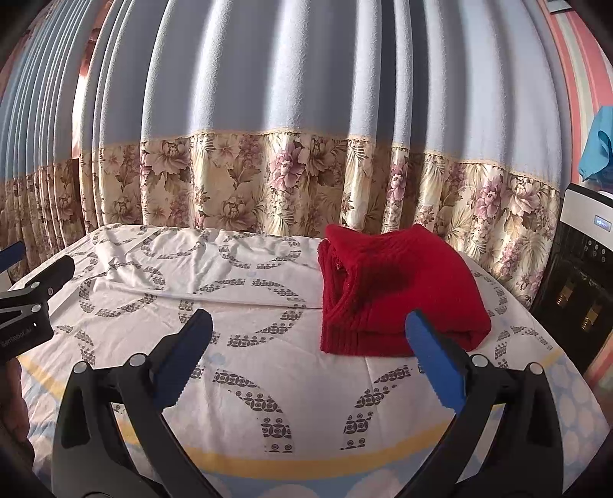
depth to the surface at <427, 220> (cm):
61.8
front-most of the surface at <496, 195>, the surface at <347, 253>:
surface at <347, 253>
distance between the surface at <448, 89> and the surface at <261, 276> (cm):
69.3
